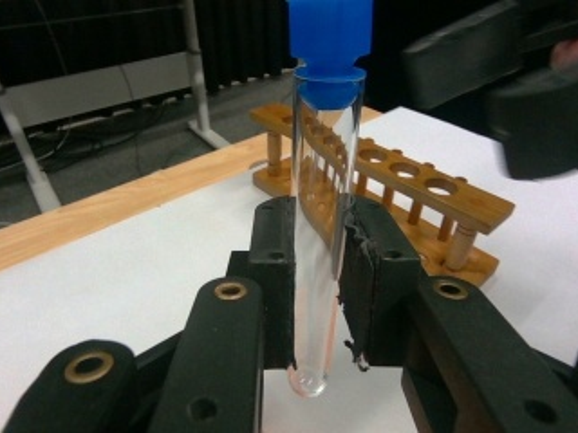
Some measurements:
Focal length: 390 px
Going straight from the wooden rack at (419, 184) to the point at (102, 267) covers 10 in.
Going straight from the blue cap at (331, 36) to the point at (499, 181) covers 17 in.
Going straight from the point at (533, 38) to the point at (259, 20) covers 98 in.
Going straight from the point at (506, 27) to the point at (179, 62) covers 69 in.
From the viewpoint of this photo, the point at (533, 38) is 6 in away.
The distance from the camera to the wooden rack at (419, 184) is 11 in.
